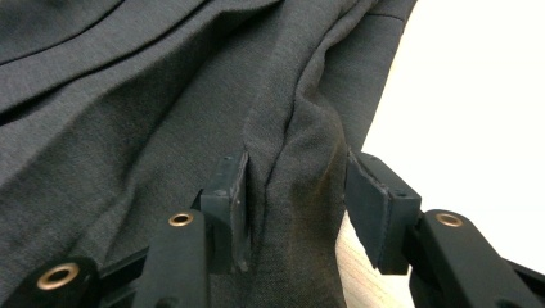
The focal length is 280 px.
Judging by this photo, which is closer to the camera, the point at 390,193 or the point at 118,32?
the point at 390,193

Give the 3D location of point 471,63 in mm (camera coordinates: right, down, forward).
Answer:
(124, -56, 173)

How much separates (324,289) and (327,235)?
2.2 cm

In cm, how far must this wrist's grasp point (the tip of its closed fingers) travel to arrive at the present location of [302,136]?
1.4

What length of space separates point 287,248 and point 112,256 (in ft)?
0.241

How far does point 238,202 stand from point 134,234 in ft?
0.213

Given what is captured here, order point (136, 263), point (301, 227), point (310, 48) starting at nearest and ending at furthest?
point (136, 263)
point (301, 227)
point (310, 48)

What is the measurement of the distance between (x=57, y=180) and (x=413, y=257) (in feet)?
0.465

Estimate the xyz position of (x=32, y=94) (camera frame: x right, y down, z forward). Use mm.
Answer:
(-132, -33, 153)

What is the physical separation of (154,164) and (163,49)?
7.3 centimetres

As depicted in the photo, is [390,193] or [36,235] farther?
[36,235]

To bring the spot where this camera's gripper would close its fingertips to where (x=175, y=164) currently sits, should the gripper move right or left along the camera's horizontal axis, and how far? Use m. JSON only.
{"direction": "left", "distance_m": 0.056}

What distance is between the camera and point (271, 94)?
0.440 ft

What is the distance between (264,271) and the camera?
9.0cm

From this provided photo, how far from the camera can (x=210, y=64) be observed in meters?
0.176

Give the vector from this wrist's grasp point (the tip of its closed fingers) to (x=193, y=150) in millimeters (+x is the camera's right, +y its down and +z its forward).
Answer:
(-49, -8, 29)

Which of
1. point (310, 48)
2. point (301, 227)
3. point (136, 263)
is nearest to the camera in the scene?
point (136, 263)

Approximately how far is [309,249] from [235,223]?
3.2cm

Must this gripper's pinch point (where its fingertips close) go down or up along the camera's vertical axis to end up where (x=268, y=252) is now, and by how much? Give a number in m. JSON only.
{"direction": "down", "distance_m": 0.026}

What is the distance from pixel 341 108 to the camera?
160 millimetres

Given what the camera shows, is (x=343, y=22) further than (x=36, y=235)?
Yes

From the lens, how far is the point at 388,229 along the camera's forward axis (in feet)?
0.241

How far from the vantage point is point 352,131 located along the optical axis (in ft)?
0.489

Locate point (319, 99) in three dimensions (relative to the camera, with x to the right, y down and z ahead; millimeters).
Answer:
(25, -28, 145)

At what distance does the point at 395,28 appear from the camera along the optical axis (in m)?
0.181

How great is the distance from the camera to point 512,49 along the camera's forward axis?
0.174 metres

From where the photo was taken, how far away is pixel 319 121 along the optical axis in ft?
0.384
